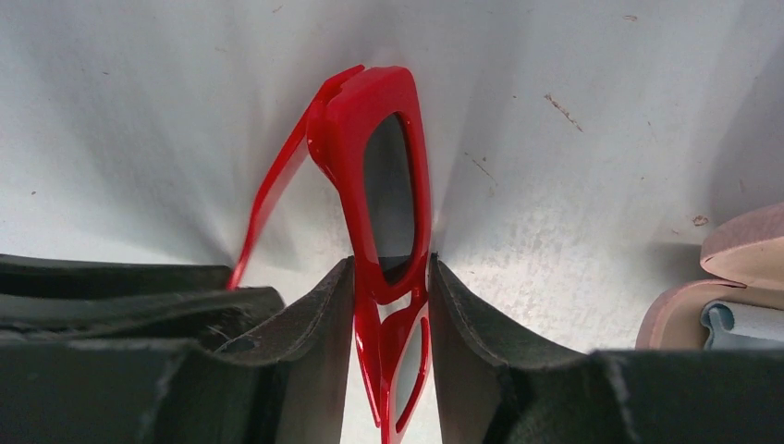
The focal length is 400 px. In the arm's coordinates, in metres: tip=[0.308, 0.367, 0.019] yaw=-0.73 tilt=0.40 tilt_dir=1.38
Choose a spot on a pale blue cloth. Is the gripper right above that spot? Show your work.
Pale blue cloth: at (744, 326)
Going straight down, the gripper lands at: (391, 267)
Offset right in the image ≈ 0.111 m
Offset up in the image ≈ 0.004 m
Image right, in the arm's axes = (cos(yaw), sin(yaw)) = (cos(-0.73), sin(-0.73)) = (0.745, -0.667)
Image up, in the arm's axes = (-sin(yaw), cos(yaw)) = (0.667, 0.745)
Move = offset right * image right + offset up * image up = 0.111 * (0.745, -0.667) + 0.004 * (0.667, 0.745) = (0.085, -0.071) m
New position = tip + move = (0.308, 0.367) + (0.085, -0.071) = (0.393, 0.296) m
Distance to move = sqrt(0.085^2 + (-0.071)^2) = 0.111 m
Lined up (within 0.02 m)? 0.111 >= 0.02, so no
